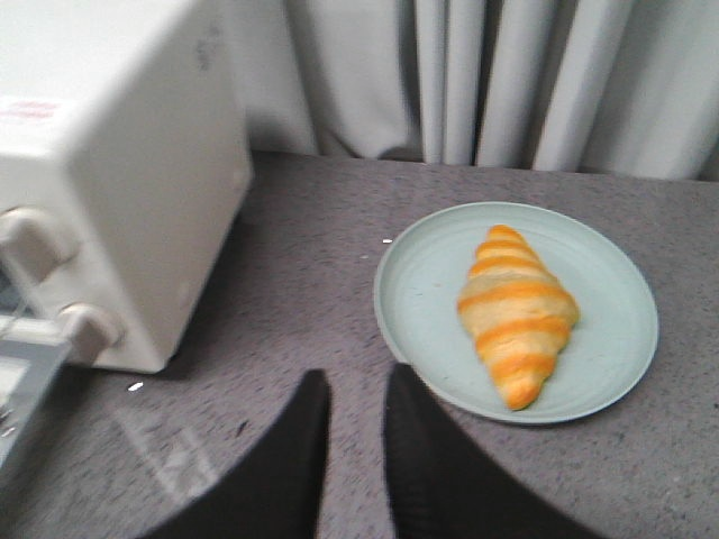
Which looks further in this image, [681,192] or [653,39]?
[681,192]

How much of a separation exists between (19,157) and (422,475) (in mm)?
246

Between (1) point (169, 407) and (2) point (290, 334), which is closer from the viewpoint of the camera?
(1) point (169, 407)

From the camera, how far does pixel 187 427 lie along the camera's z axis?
37.0 centimetres

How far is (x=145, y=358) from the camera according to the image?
0.358 meters

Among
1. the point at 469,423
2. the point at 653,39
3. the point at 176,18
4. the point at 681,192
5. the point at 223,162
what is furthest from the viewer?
the point at 681,192

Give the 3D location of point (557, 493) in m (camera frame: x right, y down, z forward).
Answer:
(0.117, 0.142, 0.334)

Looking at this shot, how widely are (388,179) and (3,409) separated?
0.357 meters

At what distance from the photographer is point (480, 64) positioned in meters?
0.487

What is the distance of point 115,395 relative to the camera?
38.7cm

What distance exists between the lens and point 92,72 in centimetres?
28.4

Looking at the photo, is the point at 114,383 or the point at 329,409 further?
the point at 114,383

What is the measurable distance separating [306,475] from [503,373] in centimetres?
30.6

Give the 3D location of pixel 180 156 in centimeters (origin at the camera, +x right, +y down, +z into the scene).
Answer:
(-11.7, -6.5, 35.3)

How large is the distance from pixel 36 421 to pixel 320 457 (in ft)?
1.214

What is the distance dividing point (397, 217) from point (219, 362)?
0.661ft

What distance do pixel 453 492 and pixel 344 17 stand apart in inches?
19.02

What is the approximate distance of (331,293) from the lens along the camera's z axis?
44.4cm

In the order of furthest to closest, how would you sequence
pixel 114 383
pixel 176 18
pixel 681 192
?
pixel 681 192, pixel 114 383, pixel 176 18

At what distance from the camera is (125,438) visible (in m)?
0.366

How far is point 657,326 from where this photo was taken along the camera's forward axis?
37.9 centimetres

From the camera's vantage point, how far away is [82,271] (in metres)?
0.297

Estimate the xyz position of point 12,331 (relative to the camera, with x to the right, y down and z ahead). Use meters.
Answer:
(-0.238, 0.050, 0.377)
